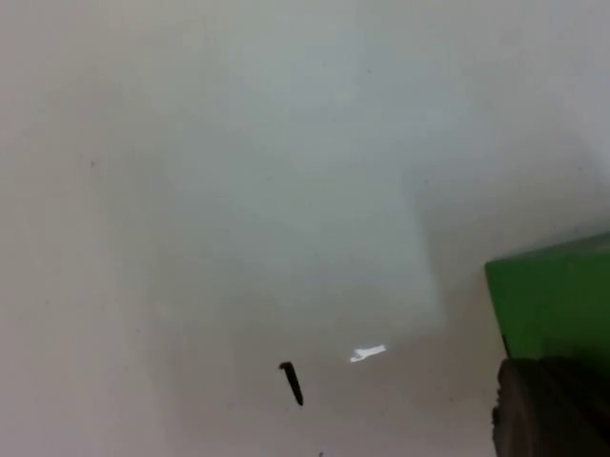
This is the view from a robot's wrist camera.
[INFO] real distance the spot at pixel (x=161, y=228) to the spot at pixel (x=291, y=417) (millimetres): 53
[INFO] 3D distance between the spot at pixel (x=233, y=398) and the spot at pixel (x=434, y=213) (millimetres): 66
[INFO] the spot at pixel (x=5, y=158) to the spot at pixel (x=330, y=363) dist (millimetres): 86
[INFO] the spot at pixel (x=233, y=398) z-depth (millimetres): 133
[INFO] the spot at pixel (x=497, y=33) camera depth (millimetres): 157
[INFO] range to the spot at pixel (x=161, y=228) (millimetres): 135
